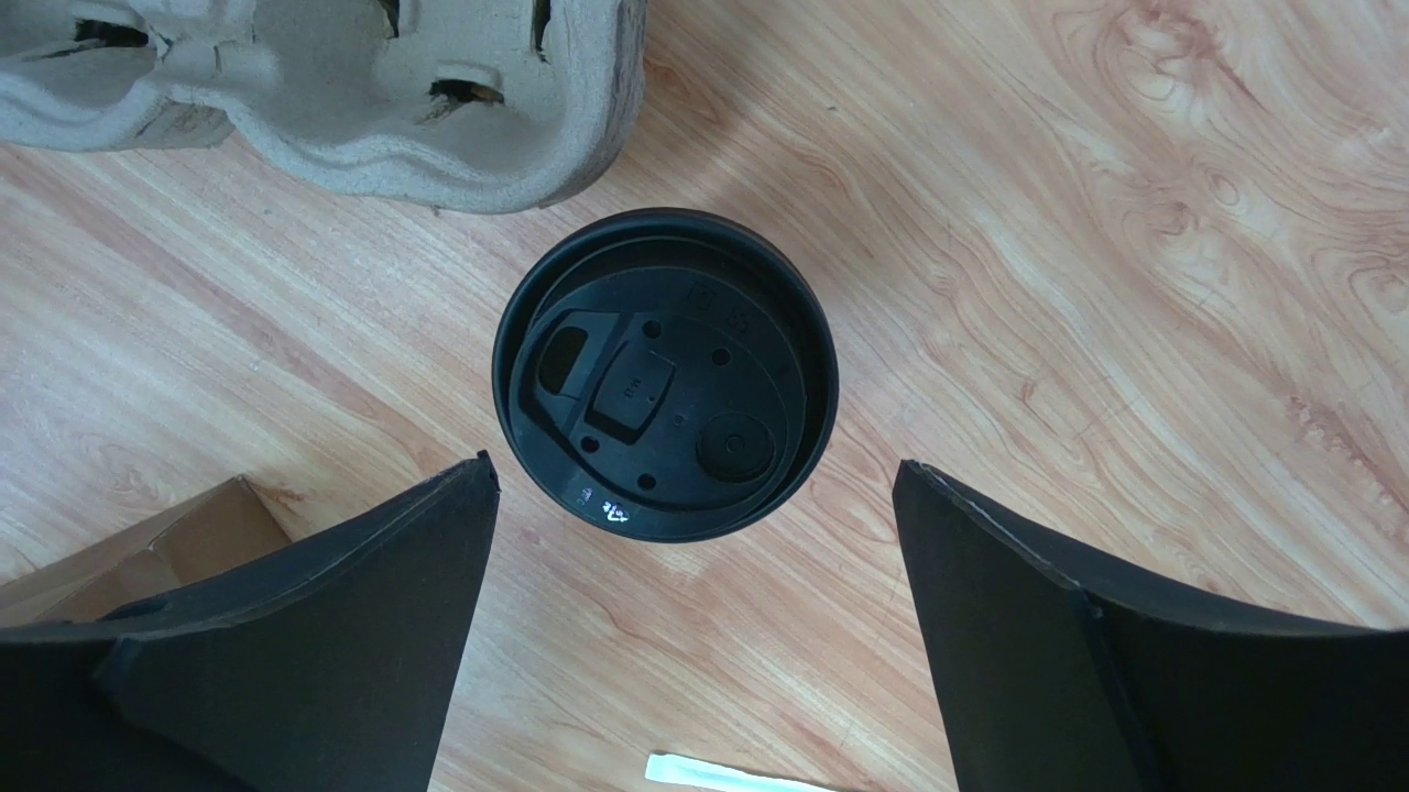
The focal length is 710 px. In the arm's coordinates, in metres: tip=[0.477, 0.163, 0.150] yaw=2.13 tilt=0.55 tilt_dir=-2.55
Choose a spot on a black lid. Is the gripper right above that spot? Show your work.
Black lid: pixel (663, 344)
Where the gripper would land: (695, 431)
Gap right in the picture ≈ -0.007 m
Gap up in the picture ≈ 0.022 m
Picture right, in the arm's axes = (cos(yaw), sin(yaw)) = (cos(2.13), sin(2.13)) = (-0.531, 0.848)
Picture up, in the arm's axes = (-sin(yaw), cos(yaw)) = (-0.848, -0.531)
Move = gap right * picture right + gap up * picture up = -0.007 * (-0.531, 0.848) + 0.022 * (-0.848, -0.531) = (-0.015, -0.018) m
Target = tip + move = (0.477, 0.163) + (-0.015, -0.018) = (0.462, 0.145) m
Distance to move = sqrt((-0.015)^2 + (-0.018)^2) = 0.023 m
Lined up (within 0.02 m)? 0.023 >= 0.02, so no
